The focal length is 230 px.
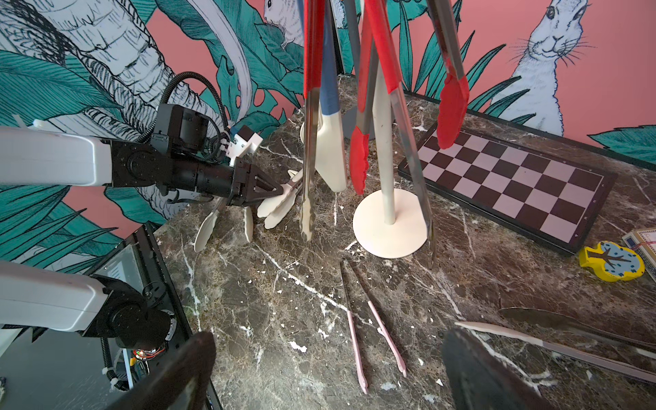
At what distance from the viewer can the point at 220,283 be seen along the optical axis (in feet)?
1.527

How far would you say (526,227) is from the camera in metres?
0.343

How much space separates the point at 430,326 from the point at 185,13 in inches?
27.79

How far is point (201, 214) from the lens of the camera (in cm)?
58.3

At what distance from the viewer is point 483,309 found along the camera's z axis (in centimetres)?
32.6

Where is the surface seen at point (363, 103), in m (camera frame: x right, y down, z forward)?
(0.032, -0.083, 0.191)

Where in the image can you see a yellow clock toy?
(611,266)

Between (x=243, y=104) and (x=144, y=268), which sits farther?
(x=243, y=104)

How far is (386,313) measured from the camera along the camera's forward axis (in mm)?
357

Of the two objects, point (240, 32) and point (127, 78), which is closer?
point (127, 78)

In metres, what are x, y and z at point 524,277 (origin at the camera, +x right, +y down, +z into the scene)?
(0.290, 0.090, 0.332)

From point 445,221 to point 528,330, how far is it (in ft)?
0.573

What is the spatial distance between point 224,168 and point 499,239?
0.477m

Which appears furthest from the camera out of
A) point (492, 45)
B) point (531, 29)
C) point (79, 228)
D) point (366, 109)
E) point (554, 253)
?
point (79, 228)

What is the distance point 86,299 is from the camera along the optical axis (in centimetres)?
30.6

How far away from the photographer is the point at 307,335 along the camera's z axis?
37.1cm

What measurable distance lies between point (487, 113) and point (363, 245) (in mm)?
423

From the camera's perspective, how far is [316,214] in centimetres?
48.8
